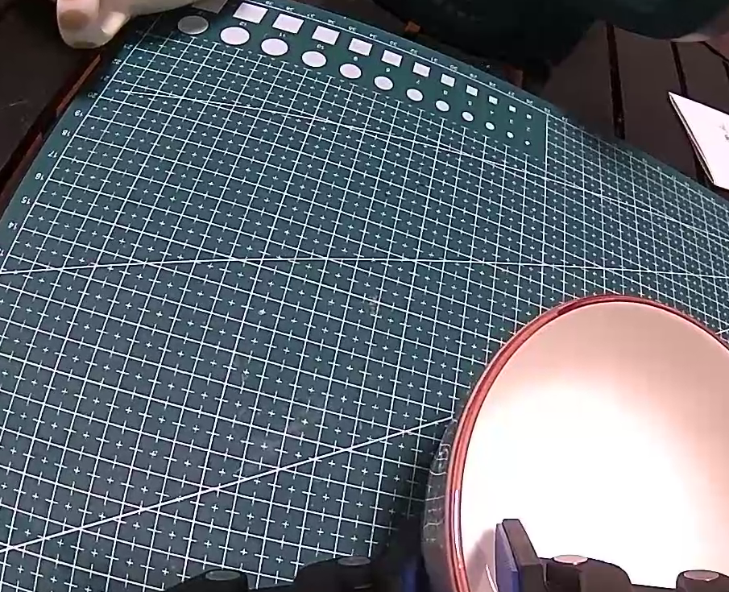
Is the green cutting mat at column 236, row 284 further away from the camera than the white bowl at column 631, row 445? yes
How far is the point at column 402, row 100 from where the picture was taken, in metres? approx. 0.244m
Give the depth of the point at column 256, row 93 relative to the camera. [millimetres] approx. 223mm
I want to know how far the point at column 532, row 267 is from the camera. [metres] approx. 0.223m
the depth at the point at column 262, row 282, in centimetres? approx. 18.7cm
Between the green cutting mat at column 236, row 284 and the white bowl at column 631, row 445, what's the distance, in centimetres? approx. 12.8cm
